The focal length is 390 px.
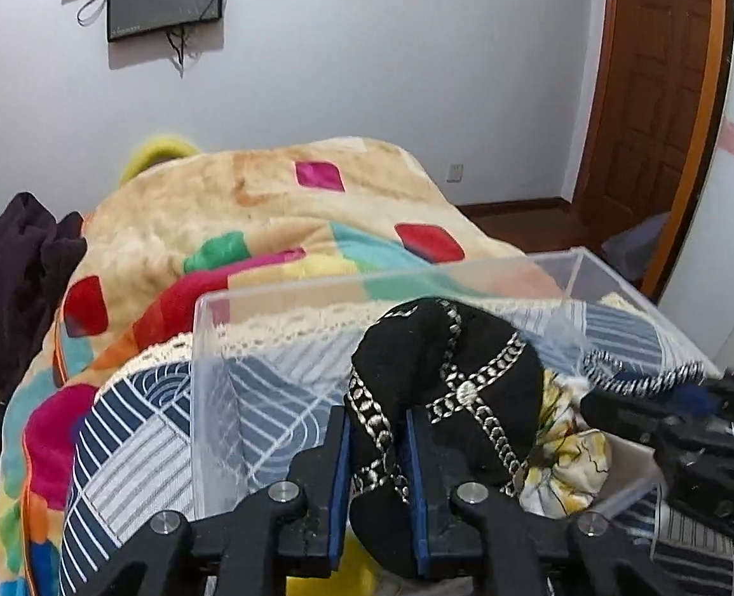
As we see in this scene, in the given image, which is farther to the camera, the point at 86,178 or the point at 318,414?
the point at 86,178

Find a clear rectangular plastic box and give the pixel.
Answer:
[231, 316]

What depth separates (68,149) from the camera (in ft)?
3.344

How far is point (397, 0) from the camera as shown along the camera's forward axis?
1205 mm

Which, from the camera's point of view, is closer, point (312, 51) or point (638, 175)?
point (312, 51)

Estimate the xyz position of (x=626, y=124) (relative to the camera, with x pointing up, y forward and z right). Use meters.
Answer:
(0.943, 1.573, 1.346)

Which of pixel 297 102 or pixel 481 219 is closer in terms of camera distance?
pixel 297 102

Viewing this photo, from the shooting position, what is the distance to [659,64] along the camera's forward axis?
1249 mm

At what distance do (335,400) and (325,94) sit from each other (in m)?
1.408

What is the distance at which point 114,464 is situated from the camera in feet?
0.574

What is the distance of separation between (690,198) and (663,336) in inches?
45.83

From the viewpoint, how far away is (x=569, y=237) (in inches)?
75.23

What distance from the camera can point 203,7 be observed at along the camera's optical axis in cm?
92.1

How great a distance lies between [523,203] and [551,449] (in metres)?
2.196

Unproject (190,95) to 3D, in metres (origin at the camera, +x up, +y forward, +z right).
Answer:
(0.718, 1.143, -0.621)

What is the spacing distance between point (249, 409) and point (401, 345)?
136mm

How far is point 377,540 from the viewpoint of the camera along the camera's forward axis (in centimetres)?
10.2

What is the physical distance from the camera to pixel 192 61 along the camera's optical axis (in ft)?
3.521
